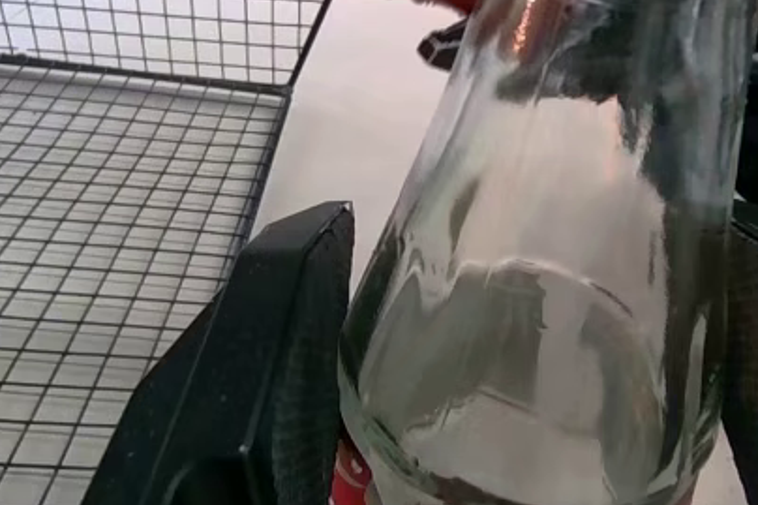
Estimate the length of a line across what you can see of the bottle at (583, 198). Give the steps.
Actual size ≈ 3.5 cm
Endpoints: (417, 159), (727, 233)
Size in pixels = sqrt((727 - 417)^2 + (233 - 159)^2) = 319 px
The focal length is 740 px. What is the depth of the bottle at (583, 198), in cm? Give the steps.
Distance = focal length * actual size / size in pixels = 740 * 3.5 / 319 = 8.1 cm
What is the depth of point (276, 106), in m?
0.377
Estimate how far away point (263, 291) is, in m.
0.073
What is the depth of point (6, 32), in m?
0.391
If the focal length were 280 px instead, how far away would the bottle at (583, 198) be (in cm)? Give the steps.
Distance = focal length * actual size / size in pixels = 280 * 3.5 / 319 = 3.1 cm
